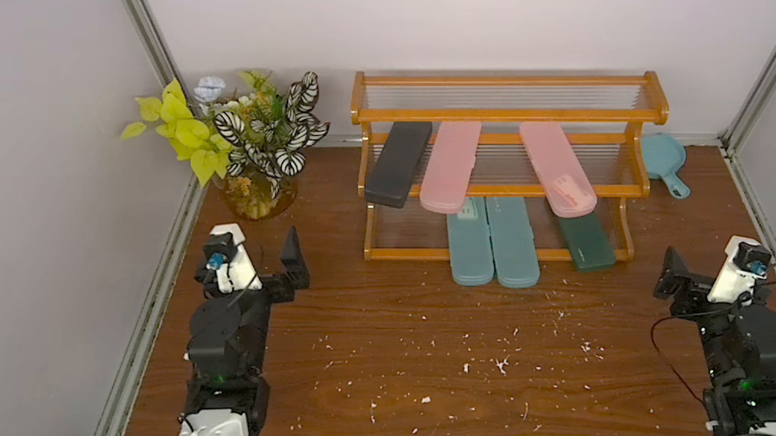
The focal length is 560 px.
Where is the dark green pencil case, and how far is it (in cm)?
(591, 249), 100.6 cm
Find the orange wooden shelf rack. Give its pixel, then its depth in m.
(553, 163), 0.960 m
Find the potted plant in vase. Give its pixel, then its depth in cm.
(248, 143), 87.9 cm
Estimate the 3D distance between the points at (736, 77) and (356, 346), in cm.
90.3
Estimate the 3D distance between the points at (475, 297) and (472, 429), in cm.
22.5
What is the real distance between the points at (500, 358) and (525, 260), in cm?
17.9
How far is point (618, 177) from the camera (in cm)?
107.4
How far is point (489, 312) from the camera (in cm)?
97.1
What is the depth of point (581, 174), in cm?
94.5
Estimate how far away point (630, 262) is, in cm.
101.1
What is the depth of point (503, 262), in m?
0.989
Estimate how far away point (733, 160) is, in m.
1.263
